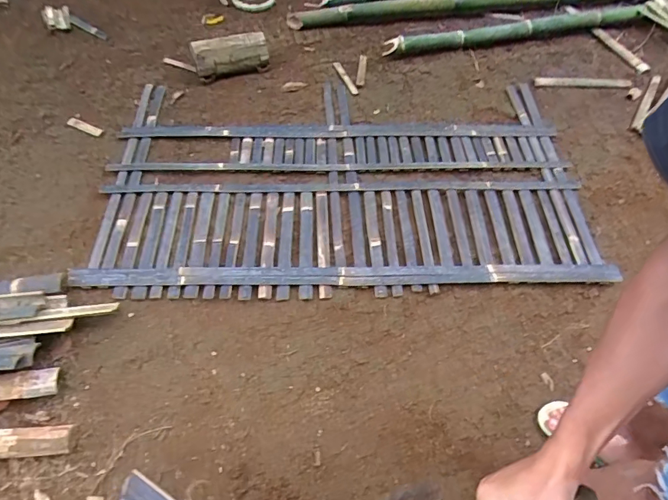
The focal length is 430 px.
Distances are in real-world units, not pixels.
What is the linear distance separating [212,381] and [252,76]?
1.15 m

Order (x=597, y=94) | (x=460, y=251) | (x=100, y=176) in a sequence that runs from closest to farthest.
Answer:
1. (x=460, y=251)
2. (x=100, y=176)
3. (x=597, y=94)

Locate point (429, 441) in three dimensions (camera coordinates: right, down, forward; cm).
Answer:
(22.9, 46.1, 103.2)

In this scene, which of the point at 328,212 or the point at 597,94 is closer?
the point at 328,212

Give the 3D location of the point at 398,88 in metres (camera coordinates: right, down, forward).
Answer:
(0.242, -0.600, 1.614)

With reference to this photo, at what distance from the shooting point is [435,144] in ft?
4.78

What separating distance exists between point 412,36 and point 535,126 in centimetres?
59.6

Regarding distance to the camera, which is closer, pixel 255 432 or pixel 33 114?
pixel 255 432

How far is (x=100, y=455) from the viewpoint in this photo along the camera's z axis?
1.02 m

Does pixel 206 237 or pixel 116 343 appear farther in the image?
pixel 206 237

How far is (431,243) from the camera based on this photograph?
1.28 metres

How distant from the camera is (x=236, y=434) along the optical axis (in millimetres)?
1035

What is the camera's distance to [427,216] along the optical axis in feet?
4.36

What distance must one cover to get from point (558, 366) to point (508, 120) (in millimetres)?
871

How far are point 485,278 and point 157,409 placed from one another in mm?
925

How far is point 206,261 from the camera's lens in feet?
4.11

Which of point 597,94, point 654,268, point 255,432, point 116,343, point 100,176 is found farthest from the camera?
point 597,94

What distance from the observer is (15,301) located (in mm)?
1126

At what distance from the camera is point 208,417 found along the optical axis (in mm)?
1058

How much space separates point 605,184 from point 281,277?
1.08 meters

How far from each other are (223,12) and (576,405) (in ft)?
6.54

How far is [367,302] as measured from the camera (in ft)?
3.89

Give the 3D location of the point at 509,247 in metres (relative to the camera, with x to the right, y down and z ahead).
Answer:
(0.526, -0.009, 1.285)
